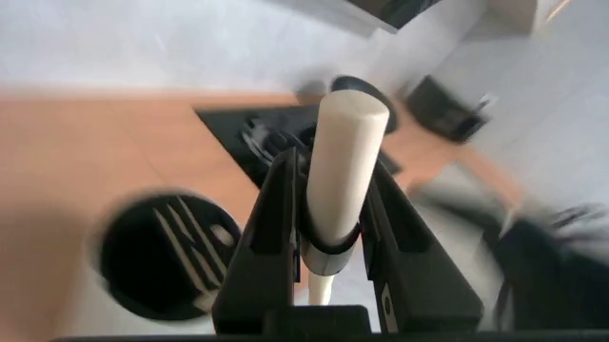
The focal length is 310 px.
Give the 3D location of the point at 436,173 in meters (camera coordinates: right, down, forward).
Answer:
(0.577, 0.000, 1.337)

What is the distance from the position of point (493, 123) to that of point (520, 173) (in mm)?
318

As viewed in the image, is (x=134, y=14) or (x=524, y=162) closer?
(x=134, y=14)

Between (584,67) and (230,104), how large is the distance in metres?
1.747

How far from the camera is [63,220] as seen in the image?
0.421 m

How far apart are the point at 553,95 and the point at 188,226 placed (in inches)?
77.94

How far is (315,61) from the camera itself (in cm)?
114.5

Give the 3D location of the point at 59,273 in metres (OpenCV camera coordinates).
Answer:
(-0.304, 0.125, 0.376)

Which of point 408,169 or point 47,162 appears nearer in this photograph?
point 47,162

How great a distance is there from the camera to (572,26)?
4.940ft

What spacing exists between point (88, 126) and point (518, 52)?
1992 mm

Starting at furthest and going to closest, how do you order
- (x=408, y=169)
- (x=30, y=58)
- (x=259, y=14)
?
(x=408, y=169)
(x=259, y=14)
(x=30, y=58)

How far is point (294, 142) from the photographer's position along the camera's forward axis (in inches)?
33.98

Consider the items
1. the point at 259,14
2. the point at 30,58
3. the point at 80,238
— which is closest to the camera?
the point at 80,238

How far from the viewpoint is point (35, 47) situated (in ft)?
1.780

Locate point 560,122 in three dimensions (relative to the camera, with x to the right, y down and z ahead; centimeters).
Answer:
(135.4, -27.0, 159.6)

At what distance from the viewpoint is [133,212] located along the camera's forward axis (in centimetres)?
27.3

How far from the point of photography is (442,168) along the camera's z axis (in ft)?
4.603

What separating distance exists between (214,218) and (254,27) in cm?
69.8

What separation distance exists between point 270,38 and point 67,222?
72.9 cm

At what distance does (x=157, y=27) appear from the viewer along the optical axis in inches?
26.21

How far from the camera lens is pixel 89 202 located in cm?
45.9

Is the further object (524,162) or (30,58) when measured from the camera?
(524,162)
